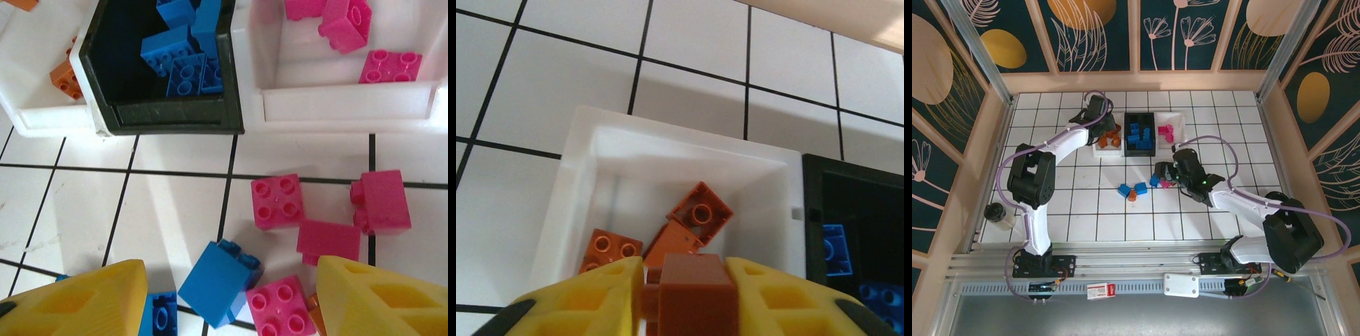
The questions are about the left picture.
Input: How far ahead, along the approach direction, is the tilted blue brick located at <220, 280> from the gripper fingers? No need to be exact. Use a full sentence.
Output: Only counting the approach direction, the tilted blue brick located at <220, 280> is forward of the fingertip plane by 2in.
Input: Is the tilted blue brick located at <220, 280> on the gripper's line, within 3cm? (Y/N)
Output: N
